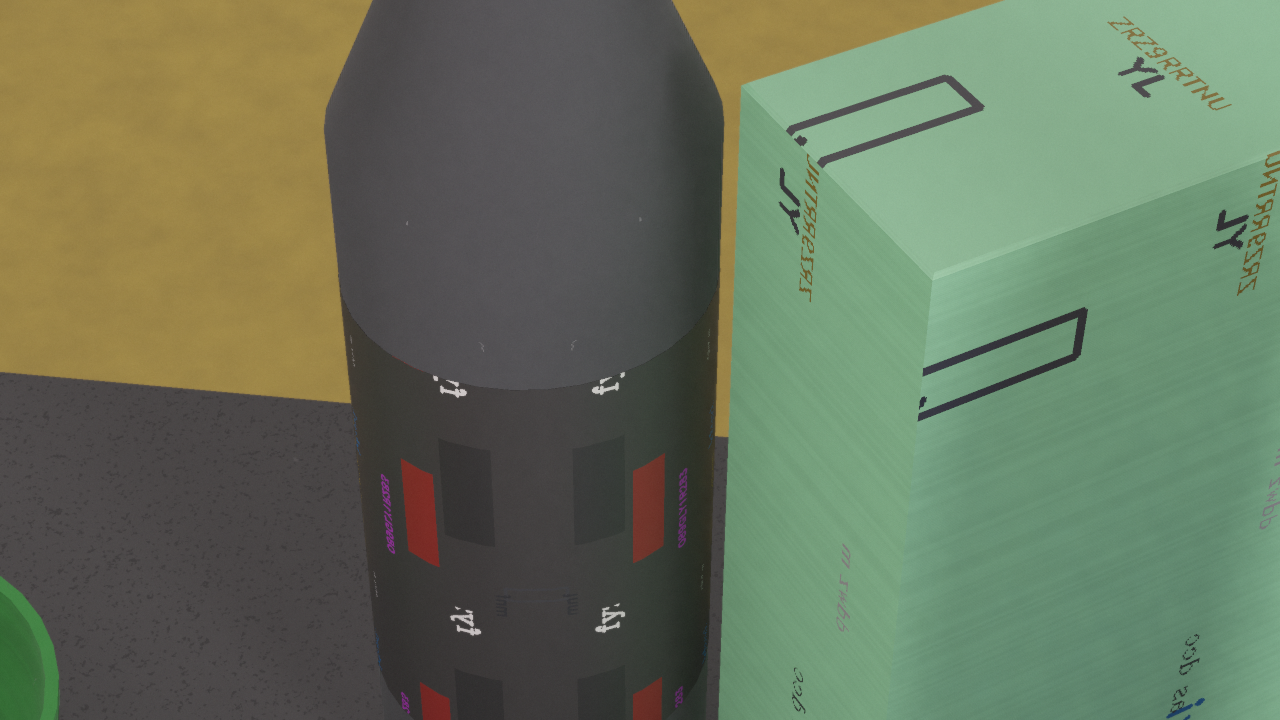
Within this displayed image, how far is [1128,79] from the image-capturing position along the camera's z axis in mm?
434

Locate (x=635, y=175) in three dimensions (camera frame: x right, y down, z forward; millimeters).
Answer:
(-1, -33, 449)

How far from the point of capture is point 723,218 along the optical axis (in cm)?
222.2

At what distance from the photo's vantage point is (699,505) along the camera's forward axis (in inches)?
20.55

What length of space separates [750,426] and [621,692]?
8.5 cm

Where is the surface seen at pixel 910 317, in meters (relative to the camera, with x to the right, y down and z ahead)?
(0.044, -0.007, 0.405)

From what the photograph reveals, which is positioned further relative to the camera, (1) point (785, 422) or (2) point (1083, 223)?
(1) point (785, 422)

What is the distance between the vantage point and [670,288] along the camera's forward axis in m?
0.469

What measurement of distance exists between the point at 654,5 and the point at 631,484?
10.0 cm

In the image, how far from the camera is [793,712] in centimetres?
50.6

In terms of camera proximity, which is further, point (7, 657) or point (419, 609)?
point (7, 657)

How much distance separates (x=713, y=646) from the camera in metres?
0.622

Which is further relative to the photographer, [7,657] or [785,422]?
[7,657]

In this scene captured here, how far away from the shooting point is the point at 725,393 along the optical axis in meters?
2.050

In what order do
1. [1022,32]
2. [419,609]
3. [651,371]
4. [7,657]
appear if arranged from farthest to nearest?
[7,657]
[419,609]
[651,371]
[1022,32]

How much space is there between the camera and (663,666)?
1.771ft

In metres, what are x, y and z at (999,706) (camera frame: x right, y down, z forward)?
(0.070, 0.067, 0.483)

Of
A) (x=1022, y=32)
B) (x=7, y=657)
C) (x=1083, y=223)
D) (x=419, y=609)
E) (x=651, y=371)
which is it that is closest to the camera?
(x=1083, y=223)

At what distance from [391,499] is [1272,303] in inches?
7.05

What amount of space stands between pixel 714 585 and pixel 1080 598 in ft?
0.578

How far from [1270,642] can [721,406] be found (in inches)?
59.79

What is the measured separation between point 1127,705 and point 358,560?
0.721 feet

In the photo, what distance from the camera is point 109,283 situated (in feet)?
7.062
